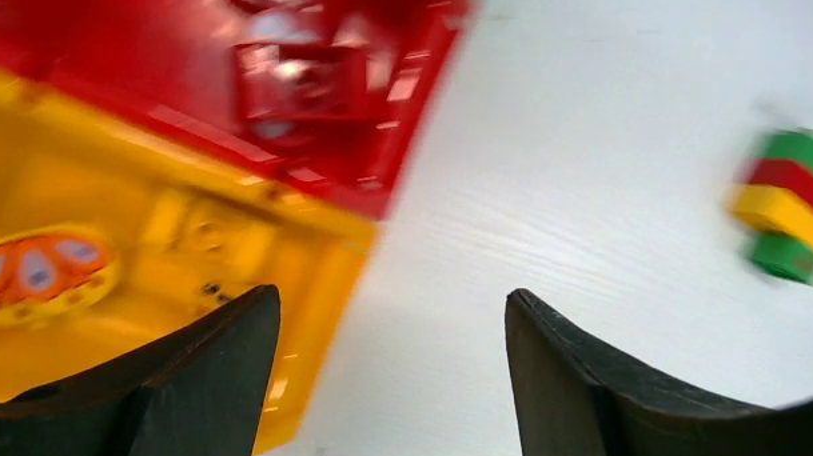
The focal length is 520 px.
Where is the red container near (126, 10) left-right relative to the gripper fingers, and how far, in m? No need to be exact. 0.13 metres left
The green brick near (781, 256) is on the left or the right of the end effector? right
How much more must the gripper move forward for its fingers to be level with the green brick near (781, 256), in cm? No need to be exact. about 12 centimetres
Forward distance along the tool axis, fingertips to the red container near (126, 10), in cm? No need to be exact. about 15 centimetres
